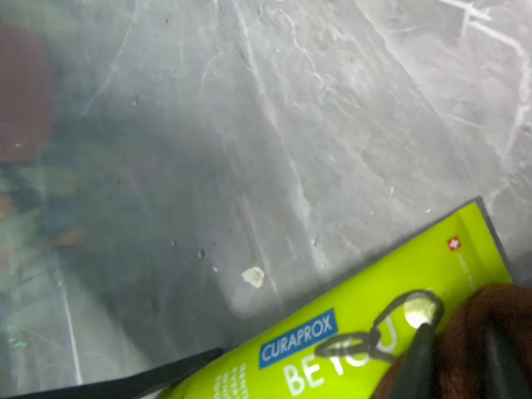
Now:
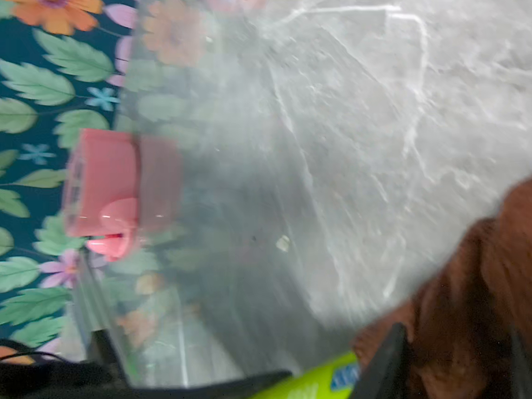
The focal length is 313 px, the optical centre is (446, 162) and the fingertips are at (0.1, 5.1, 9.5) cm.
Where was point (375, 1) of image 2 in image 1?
out of view
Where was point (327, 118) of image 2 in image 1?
[341, 132]
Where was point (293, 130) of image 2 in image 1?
[279, 127]
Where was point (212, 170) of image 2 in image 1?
[124, 129]
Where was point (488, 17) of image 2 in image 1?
out of view
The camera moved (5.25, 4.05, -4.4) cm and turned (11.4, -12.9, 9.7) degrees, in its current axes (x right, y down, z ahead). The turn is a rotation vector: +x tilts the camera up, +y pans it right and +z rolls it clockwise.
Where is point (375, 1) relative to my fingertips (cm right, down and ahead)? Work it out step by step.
Match in image 1: out of view, so can't triangulate
Depth ≈ 15.5 cm
Right of the camera ≈ -3.6 cm
Down from the camera ≈ -7.5 cm
Offset = (right, down, depth) - fingertips = (-3.6, -7.5, 15.5) - (0.1, 5.1, 9.5) = (-3.7, -12.6, 6.0) cm
Is that point where the fingertips would close? no
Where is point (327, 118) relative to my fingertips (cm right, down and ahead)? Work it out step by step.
Match in image 1: (341, 132)
Lens distortion: small
With the camera's turn undone = (341, 132) rotated by (-11.4, 12.9, -9.7) degrees = (416, 206)
Parallax in x = 416 - 327 = 89 px
Pixels from centre = 416 - 446 = -30 px
Depth = (focal length * move right - pixels from centre * move ahead) / parallax = (313 * 5.25 - (-30) * (-4.4)) / 89 = (1643.25 - 132) / 89 = 1511.25 / 89 = 17.0 cm
Right of the camera = (x - centre x) * depth / focal length = (327 - 446) * 17.0 / 313 = -6.5 cm
Down from the camera = (y - centre y) * depth / focal length = (118 - 162) * 17.0 / 313 = -2.4 cm
Offset = (right, down, depth) - fingertips = (-6.5, -2.4, 17.0) - (0.1, 5.1, 9.5) = (-6.6, -7.5, 7.5) cm
Is that point where the fingertips would close? no
